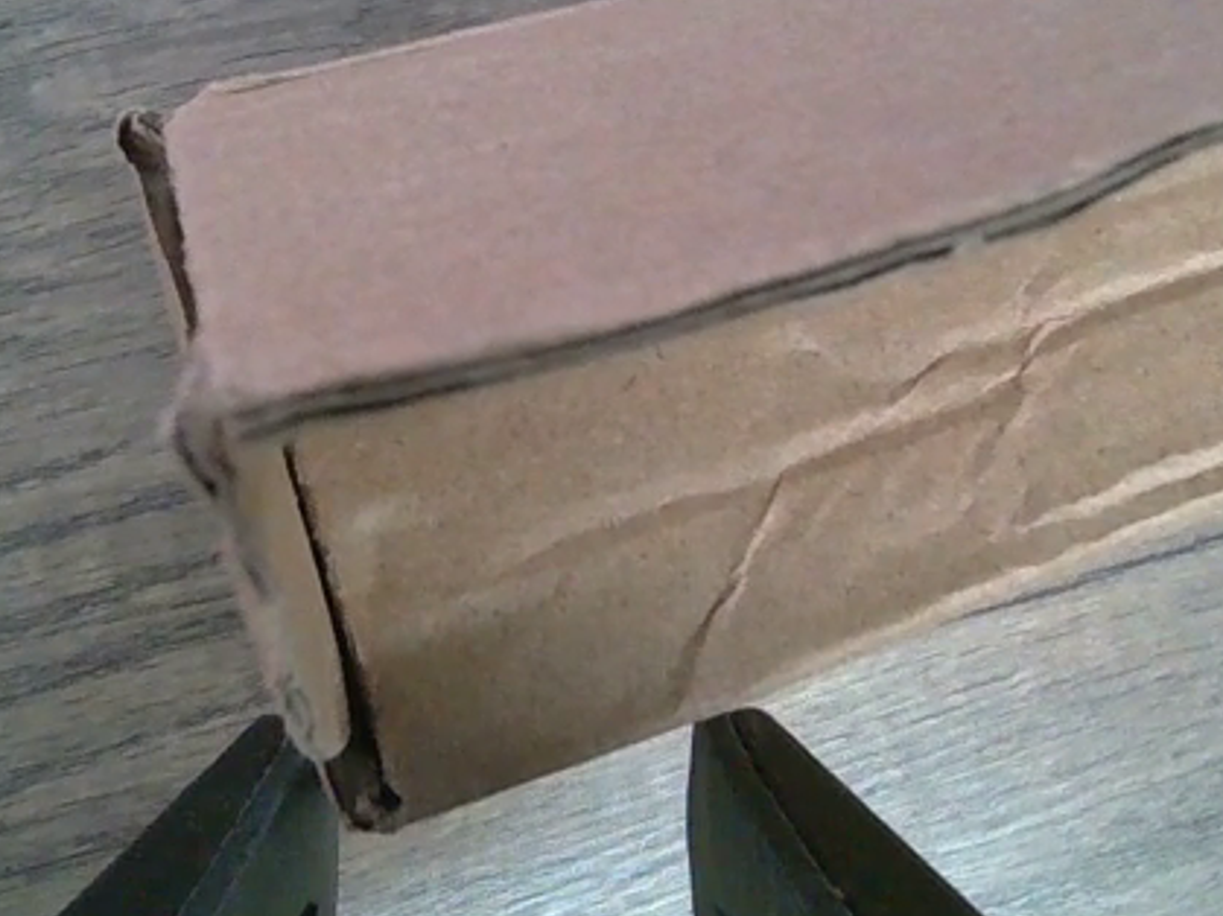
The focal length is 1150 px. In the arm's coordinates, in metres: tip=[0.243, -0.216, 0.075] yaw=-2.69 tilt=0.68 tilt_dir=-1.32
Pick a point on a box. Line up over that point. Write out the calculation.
Box: at (666, 345)
Going straight down, the gripper lands at: (515, 779)
Gap right in the picture ≈ 0.011 m
Gap up in the picture ≈ 0.035 m
Picture right, in the arm's axes = (cos(yaw), sin(yaw)) = (cos(-2.69), sin(-2.69)) = (-0.900, -0.436)
Picture up, in the arm's axes = (-sin(yaw), cos(yaw)) = (0.436, -0.900)
Move = gap right · picture right + gap up · picture up = 0.011 · (-0.900, -0.436) + 0.035 · (0.436, -0.900) = (0.005, -0.036) m
Goal = tip + move = (0.243, -0.216) + (0.005, -0.036) = (0.248, -0.252) m
Length of the move = √(0.005² + (-0.036)²) = 0.036 m
Lined up to begin with (within 0.02 m)? 0.036 ≥ 0.02, so no
